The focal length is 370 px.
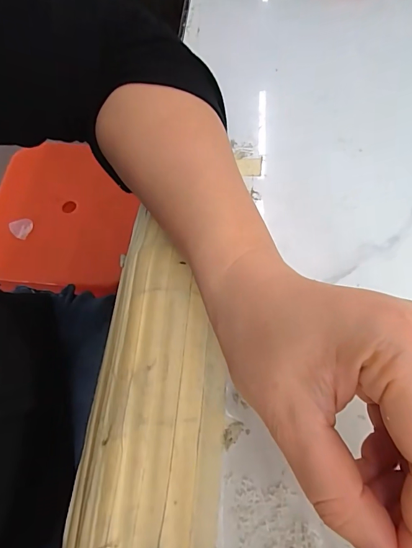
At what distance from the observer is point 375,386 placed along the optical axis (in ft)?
0.383

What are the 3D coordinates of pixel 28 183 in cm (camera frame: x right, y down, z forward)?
(-28.3, -15.0, 62.4)

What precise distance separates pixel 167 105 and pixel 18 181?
0.496 meters

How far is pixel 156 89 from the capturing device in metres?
0.217

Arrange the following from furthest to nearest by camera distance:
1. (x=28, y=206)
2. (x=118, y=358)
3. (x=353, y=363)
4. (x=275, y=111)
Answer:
1. (x=28, y=206)
2. (x=275, y=111)
3. (x=118, y=358)
4. (x=353, y=363)

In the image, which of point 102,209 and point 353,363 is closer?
point 353,363

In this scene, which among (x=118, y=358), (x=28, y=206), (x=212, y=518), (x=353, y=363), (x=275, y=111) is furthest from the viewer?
(x=28, y=206)

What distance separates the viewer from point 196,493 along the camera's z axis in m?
0.193

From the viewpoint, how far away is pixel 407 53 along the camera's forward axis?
1.217ft

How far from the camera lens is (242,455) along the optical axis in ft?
0.658

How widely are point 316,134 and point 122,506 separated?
0.457 meters

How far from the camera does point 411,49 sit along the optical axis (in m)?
0.366

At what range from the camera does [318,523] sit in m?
0.185

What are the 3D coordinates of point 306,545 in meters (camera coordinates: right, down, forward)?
(0.049, 0.128, 0.182)

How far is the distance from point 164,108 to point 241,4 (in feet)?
0.697

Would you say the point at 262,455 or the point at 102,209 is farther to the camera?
the point at 102,209

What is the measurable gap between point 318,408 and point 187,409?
0.307ft

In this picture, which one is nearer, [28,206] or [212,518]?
[212,518]

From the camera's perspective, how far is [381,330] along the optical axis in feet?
0.383

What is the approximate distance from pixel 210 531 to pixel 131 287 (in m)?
0.137

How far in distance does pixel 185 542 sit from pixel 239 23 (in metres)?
0.413

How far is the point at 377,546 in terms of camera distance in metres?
0.117

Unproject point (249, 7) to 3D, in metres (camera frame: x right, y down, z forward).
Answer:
(0.043, -0.257, 0.337)
